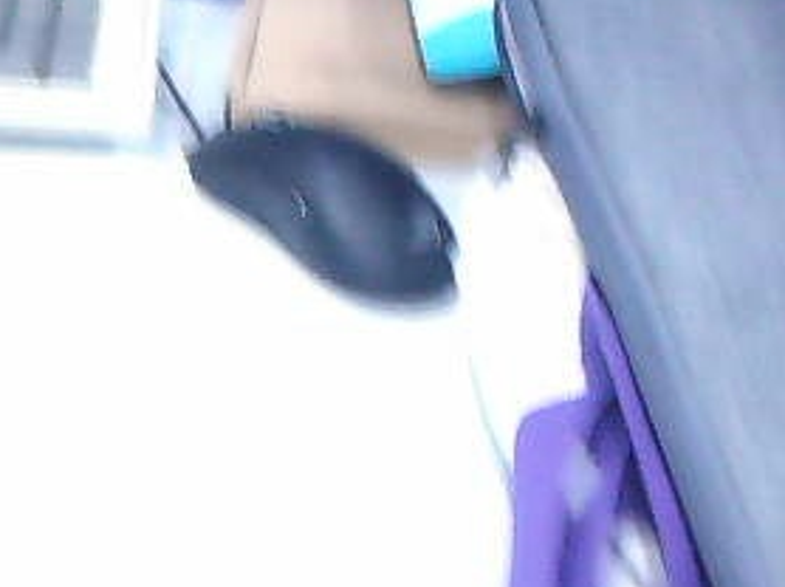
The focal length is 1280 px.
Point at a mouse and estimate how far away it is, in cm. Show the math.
Location: (326, 210)
Edge pixels: (296, 260), (378, 148)
Span in the image = √((378 - 296)² + (260 - 148)²) = 139 px
Real span ≈ 5.5 cm
Depth = focal length × real span / span in the image = 1280 × 5.5 / 139 = 50.6 cm
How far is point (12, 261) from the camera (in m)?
0.463
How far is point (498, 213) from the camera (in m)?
0.437
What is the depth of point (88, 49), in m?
0.536
